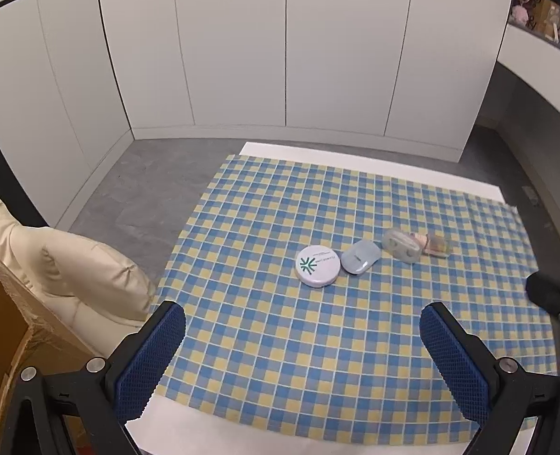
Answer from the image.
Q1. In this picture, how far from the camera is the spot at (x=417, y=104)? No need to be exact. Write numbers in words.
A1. forty-four inches

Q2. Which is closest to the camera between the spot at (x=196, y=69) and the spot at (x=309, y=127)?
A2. the spot at (x=196, y=69)

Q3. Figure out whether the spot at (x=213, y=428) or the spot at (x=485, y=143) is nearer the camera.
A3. the spot at (x=213, y=428)

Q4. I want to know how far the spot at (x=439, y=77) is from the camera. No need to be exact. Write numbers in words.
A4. thirty-nine inches

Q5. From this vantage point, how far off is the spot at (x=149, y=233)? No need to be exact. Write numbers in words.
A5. forty inches

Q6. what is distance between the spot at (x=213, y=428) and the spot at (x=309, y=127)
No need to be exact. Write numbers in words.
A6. fifty-one inches

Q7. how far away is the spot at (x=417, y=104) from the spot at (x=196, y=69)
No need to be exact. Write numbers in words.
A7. forty-one inches

